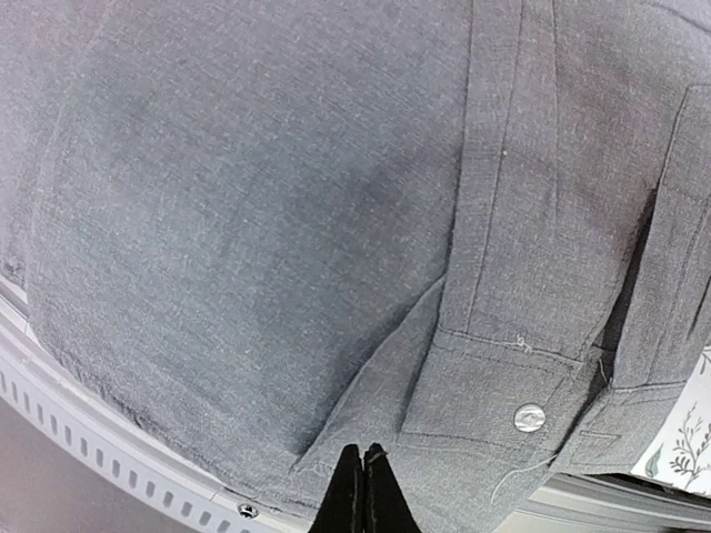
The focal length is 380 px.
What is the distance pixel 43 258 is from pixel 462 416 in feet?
0.59

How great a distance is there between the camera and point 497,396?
12.0 centimetres

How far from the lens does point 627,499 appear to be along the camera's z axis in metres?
0.15

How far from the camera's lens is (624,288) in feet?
0.34

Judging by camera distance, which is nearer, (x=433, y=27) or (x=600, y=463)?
(x=433, y=27)

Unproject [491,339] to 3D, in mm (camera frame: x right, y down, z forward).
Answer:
(43, 24, 115)

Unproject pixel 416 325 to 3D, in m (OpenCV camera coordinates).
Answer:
(0.018, 0.019, 0.116)

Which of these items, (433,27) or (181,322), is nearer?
(433,27)

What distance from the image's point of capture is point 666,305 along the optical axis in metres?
0.10

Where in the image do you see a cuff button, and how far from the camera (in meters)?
(529, 418), 0.122 meters

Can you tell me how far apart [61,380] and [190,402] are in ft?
0.27

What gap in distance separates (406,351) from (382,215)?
0.04 metres

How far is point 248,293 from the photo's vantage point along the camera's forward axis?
0.384 ft

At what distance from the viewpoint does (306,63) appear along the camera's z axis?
0.10 meters

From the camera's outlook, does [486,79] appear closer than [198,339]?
Yes

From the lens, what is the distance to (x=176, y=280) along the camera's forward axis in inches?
4.63

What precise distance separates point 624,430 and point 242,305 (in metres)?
0.15

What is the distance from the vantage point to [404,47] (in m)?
0.10
